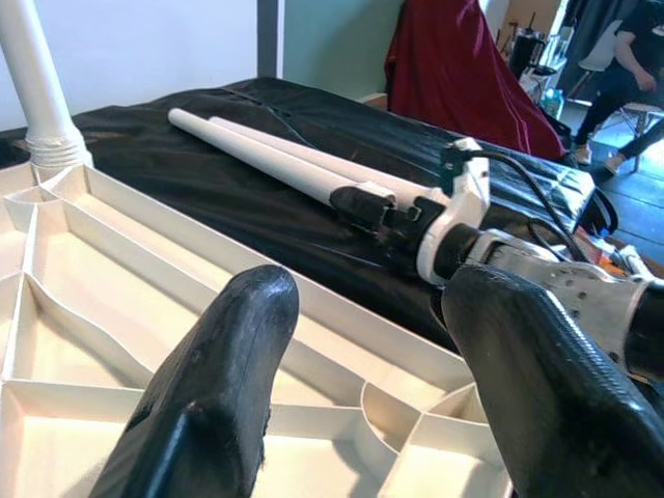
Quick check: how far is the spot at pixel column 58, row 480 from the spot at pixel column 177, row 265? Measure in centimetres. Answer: 19
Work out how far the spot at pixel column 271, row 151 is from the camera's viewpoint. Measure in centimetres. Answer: 53
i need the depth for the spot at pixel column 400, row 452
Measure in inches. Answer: 9
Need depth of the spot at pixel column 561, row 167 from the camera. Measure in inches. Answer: 28
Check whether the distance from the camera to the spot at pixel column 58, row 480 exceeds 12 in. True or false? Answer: False.
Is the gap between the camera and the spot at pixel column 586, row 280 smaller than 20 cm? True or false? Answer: False.
